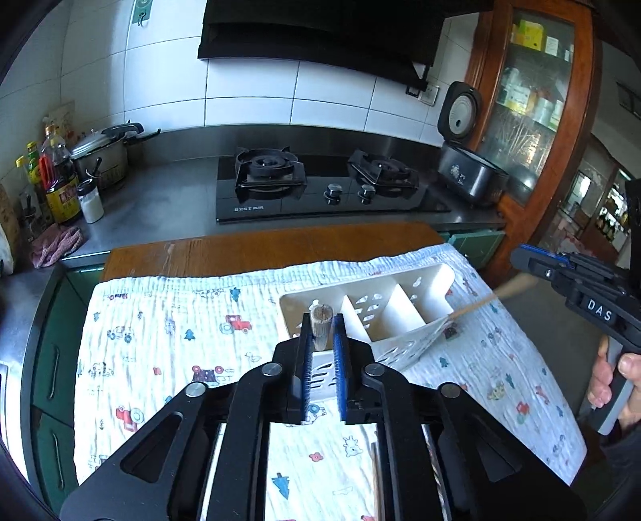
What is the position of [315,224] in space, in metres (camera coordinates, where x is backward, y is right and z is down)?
(-0.570, -0.019, -0.080)

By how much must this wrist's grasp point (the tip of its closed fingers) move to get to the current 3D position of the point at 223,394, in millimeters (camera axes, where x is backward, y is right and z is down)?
(66, -31, 8)

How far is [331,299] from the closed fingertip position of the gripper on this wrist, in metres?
0.09

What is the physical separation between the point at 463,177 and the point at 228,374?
1009mm

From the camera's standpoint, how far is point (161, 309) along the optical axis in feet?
1.02

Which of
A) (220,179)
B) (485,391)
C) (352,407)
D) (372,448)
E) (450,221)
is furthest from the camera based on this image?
(450,221)

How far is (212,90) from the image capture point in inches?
25.97

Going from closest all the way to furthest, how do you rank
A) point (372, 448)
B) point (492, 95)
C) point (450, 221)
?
point (372, 448), point (450, 221), point (492, 95)

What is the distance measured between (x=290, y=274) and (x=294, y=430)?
0.25 meters

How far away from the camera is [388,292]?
25.6 centimetres

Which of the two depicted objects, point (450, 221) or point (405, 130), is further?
point (405, 130)

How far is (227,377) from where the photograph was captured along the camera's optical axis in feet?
0.86

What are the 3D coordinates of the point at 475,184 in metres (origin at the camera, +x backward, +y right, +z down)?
(-0.816, 0.606, -0.296)

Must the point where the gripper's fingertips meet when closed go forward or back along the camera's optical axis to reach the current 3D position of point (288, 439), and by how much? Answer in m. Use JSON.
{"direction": "forward", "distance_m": 0.089}

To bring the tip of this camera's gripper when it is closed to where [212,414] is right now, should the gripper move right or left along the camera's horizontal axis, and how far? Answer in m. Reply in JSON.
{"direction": "left", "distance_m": 0.033}

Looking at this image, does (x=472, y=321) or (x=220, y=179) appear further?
(x=220, y=179)

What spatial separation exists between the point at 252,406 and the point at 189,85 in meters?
0.96

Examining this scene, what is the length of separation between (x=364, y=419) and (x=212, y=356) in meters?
0.28

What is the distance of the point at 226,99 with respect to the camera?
0.71 m

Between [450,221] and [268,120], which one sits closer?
[450,221]

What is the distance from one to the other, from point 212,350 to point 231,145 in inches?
30.70

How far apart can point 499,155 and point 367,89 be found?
72.0 cm

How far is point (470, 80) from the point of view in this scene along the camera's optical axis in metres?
0.85

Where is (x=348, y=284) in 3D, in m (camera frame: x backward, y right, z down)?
(-0.223, 0.023, 0.023)

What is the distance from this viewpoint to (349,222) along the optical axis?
60.6 cm

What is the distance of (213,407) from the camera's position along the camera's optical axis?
0.197 feet

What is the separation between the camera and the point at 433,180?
100.2 cm
